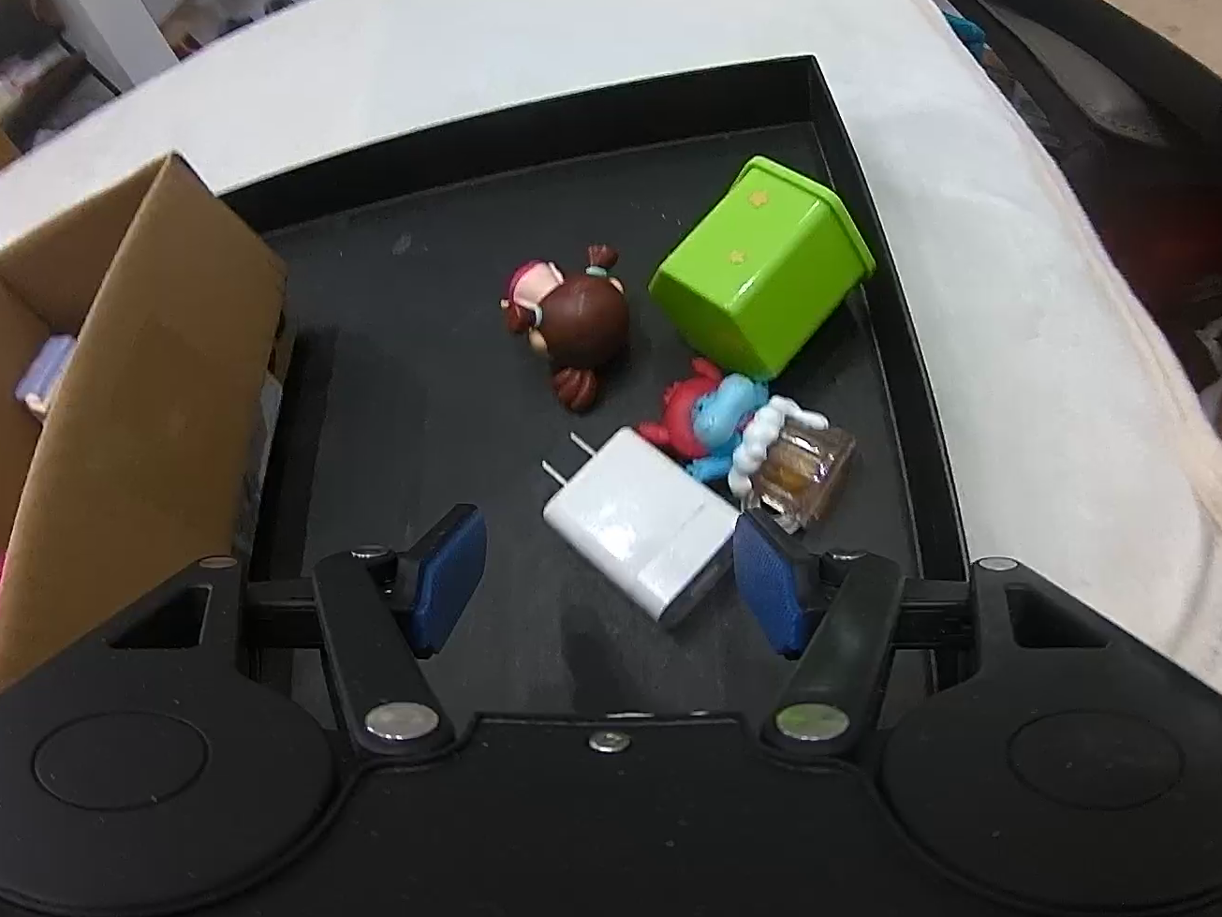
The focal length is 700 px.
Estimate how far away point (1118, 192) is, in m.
0.296
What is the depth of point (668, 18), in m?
0.369
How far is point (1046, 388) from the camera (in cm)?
18.3
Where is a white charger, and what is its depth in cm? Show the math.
Location: (646, 535)
Edge pixels: (592, 563), (678, 467)
Size in the image = √((678 − 592)² + (563 − 467)²) = 129 px
Actual size ≈ 3.4 cm
Distance = focal length × actual size ÷ size in the image = 700 × 3.4 ÷ 129 = 18.4 cm
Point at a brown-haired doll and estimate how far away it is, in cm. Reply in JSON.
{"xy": [570, 323], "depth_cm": 21.8}
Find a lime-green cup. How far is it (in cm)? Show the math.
Location: (754, 272)
Edge pixels: (704, 216), (822, 325)
Size in the image = √((822 − 704)² + (325 − 216)²) = 161 px
Actual size ≈ 4.7 cm
Distance = focal length × actual size ÷ size in the image = 700 × 4.7 ÷ 161 = 20.4 cm
